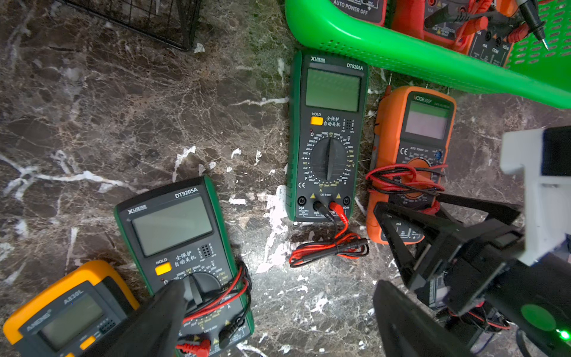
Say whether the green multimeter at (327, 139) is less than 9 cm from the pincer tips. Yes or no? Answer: no
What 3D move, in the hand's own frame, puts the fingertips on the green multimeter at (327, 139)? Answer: right by 5.3 cm / up by 2.5 cm / forward by 14.9 cm
